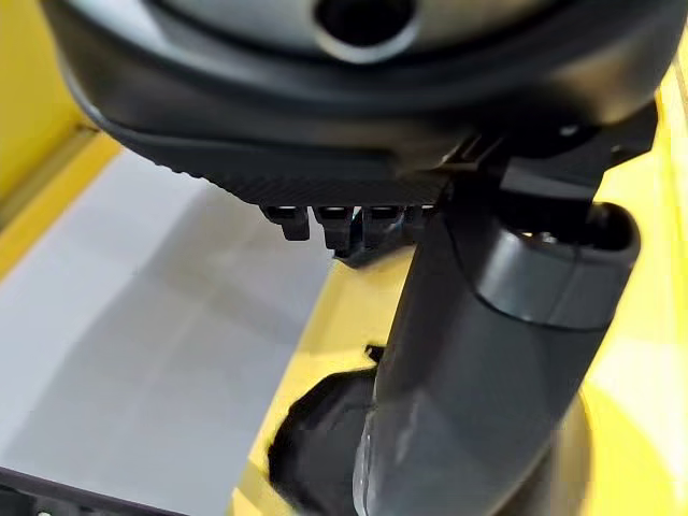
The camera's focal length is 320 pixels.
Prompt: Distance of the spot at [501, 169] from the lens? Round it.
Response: The camera is 6 centimetres from the spot at [501, 169].

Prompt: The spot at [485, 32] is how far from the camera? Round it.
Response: Somewhere near 5 centimetres.

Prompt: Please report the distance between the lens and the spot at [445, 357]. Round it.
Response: Approximately 7 centimetres.

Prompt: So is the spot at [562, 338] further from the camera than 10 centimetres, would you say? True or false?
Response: False

